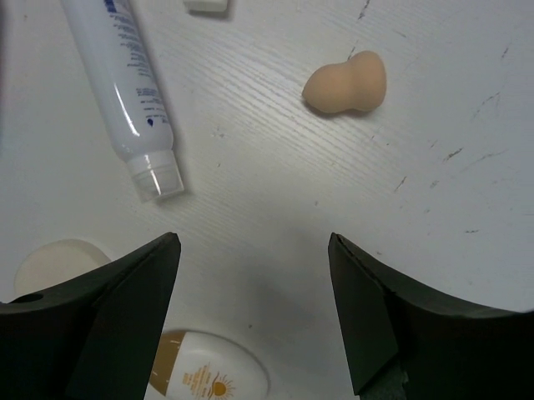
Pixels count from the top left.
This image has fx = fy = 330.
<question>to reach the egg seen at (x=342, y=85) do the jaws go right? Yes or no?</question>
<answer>Yes</answer>
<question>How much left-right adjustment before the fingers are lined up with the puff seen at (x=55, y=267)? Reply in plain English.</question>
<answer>About 172 mm left, I think.</answer>
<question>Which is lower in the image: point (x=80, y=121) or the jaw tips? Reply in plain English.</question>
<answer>In the image, the jaw tips appear lower than point (x=80, y=121).</answer>
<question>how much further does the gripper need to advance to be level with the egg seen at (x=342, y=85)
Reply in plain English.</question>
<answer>About 115 mm.</answer>
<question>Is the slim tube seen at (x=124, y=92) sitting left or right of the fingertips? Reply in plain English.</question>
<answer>Left, I think.</answer>
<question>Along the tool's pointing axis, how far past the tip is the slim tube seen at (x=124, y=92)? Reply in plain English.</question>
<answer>About 116 mm along the axis.</answer>
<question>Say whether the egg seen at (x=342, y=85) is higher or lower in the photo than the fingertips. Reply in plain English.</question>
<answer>In the photo, the egg seen at (x=342, y=85) appears higher than the fingertips.</answer>
